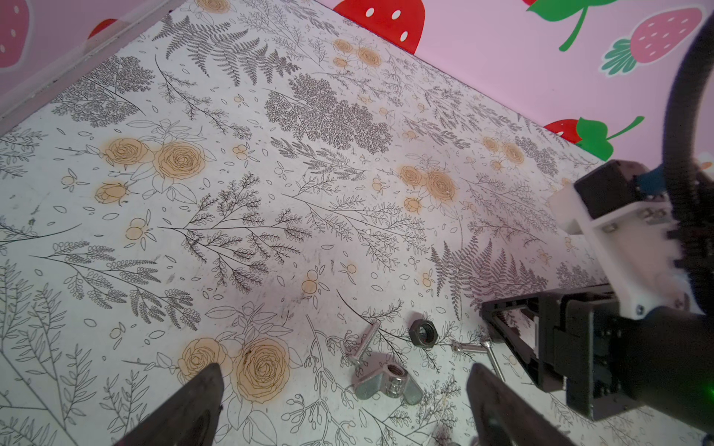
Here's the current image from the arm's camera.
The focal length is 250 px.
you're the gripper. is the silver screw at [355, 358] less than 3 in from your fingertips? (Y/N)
N.
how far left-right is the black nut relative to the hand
Right: 2.6 in.
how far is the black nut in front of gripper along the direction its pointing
About 3.9 in.
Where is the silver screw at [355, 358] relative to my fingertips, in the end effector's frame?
Right: 0.2 in, down: 3.3 in, forward: 2.7 in.
